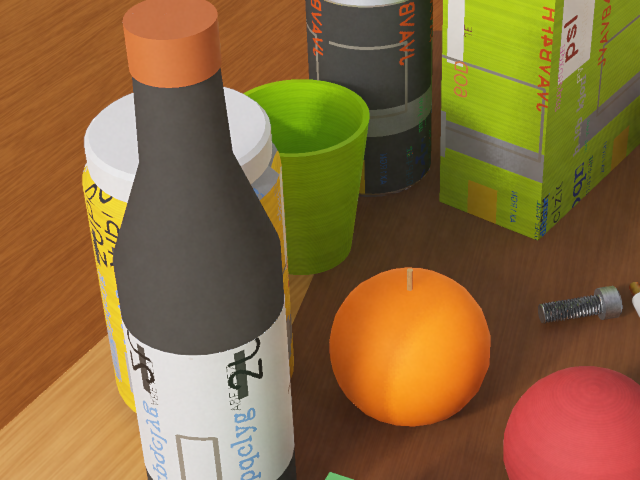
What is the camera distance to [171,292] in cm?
46.8

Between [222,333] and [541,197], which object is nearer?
[222,333]

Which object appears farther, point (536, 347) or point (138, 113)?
point (536, 347)

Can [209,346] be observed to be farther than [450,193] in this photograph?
No

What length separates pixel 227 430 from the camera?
1.658 feet

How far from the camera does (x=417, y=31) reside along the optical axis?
2.297ft

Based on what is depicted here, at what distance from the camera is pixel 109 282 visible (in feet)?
1.892

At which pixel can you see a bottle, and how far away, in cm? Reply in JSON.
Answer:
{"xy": [198, 267], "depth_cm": 46.5}

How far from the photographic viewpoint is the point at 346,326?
58.7 centimetres

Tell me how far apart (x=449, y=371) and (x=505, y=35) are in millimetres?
179

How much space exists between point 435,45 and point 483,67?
21.0 cm

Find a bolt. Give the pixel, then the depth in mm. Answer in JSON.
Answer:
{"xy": [584, 306], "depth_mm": 658}

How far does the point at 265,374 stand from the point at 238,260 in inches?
2.09

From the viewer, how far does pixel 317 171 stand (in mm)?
654

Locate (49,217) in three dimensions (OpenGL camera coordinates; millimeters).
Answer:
(-201, 17, -1027)

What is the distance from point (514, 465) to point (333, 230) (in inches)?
7.38

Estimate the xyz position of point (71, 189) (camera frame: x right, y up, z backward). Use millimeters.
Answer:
(-187, 38, -1040)

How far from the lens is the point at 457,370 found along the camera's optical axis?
1.892 feet

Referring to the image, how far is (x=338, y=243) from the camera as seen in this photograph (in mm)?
696
